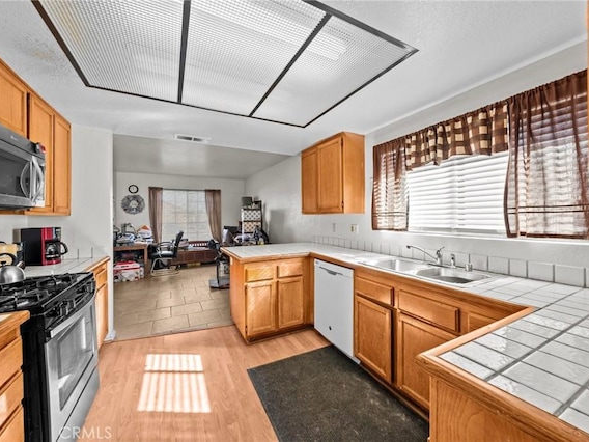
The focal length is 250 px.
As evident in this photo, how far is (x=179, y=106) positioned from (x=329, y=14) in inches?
58.5

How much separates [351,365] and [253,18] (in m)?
2.53

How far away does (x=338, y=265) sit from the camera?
2.33 meters

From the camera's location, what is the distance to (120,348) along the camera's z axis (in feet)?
7.79

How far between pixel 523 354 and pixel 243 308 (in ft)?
7.08

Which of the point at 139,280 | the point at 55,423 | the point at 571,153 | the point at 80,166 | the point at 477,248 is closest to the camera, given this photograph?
the point at 55,423

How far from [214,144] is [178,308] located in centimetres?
231

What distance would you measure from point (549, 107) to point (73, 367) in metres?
3.25

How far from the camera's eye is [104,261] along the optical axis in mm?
2365

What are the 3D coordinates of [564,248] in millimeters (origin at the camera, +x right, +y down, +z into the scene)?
(1577, 161, 1486)

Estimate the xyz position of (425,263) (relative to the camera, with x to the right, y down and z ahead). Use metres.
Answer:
(1.14, 0.37, 2.19)

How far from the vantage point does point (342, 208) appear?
2.79 m

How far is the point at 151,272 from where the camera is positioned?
5.49 m

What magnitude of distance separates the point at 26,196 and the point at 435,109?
3.10m

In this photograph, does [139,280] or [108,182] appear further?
[139,280]

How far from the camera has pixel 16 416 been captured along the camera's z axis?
1.03m

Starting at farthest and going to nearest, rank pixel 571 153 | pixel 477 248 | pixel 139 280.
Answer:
pixel 139 280
pixel 477 248
pixel 571 153

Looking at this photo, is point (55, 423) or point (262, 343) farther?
point (262, 343)

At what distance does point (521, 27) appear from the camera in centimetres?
130

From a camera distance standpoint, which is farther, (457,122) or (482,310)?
(457,122)

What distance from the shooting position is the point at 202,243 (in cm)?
694

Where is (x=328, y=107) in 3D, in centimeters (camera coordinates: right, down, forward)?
(29, -100, 218)

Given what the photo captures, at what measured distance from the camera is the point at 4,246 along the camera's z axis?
1.75 meters
